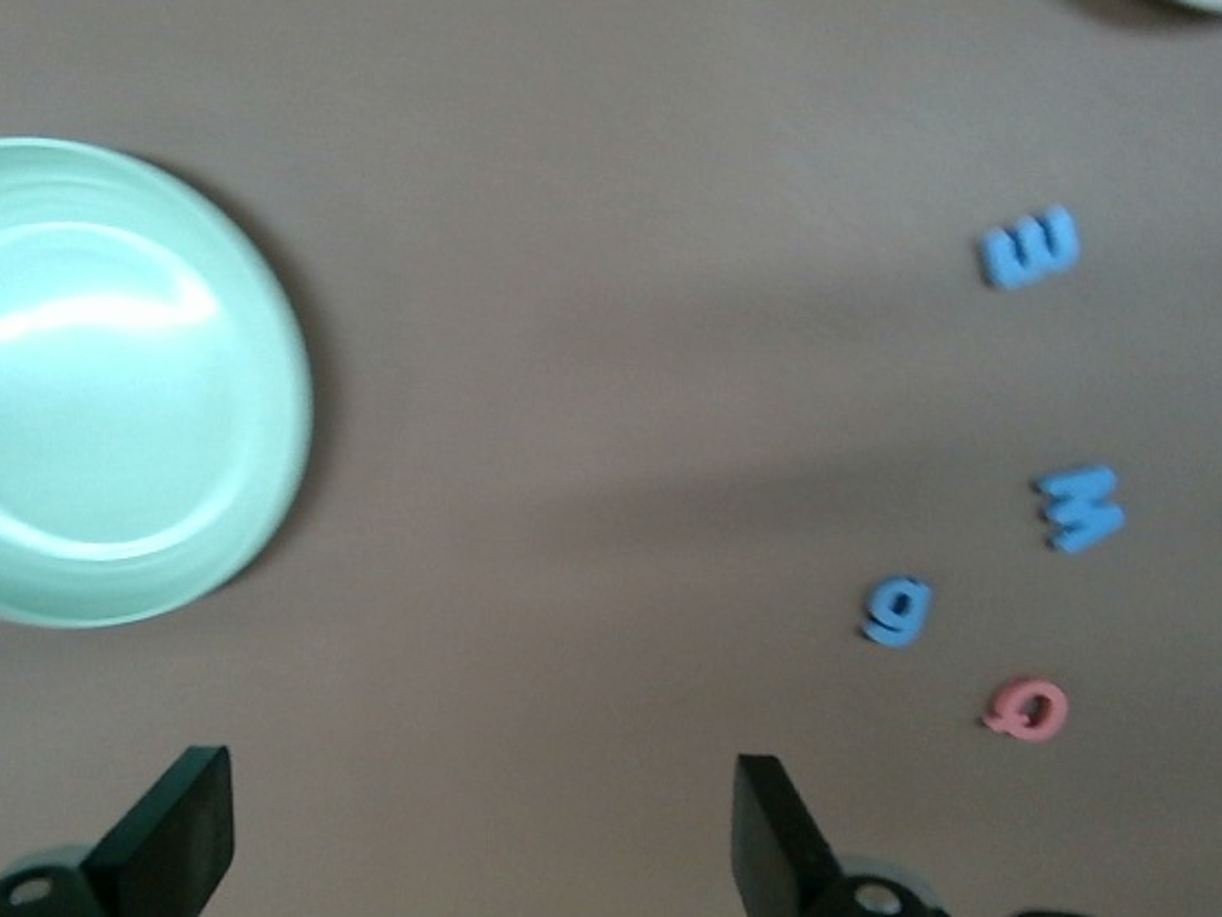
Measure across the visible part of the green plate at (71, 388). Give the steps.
Actual size ≈ 19.9 cm
Opposite edges: (70, 141), (70, 625)
Size in pixels = 625 - 141 = 484 px
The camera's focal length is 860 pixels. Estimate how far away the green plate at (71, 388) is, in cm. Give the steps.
Depth = focal length × actual size / size in pixels = 860 × 19.9 / 484 = 35.4 cm
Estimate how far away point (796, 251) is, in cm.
37.3
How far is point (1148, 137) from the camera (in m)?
0.370
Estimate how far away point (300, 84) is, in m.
0.347
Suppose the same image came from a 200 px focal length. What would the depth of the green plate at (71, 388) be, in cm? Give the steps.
Depth = focal length × actual size / size in pixels = 200 × 19.9 / 484 = 8.2 cm
